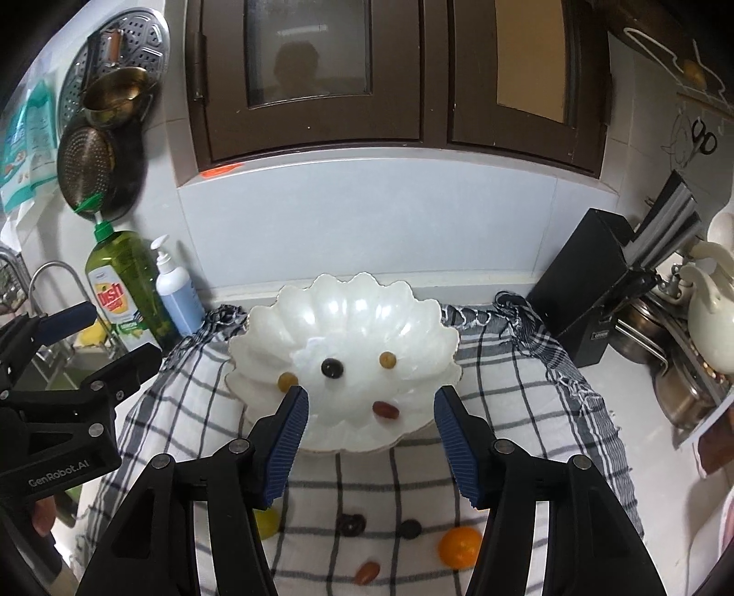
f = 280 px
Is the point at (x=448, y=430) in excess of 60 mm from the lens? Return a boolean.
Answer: True
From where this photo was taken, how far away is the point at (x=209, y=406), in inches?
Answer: 12.9 in
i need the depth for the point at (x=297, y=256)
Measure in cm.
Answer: 41.8 cm
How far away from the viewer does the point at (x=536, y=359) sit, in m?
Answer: 0.380 m
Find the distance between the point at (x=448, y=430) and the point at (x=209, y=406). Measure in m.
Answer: 0.351 m
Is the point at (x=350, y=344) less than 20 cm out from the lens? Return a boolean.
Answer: False
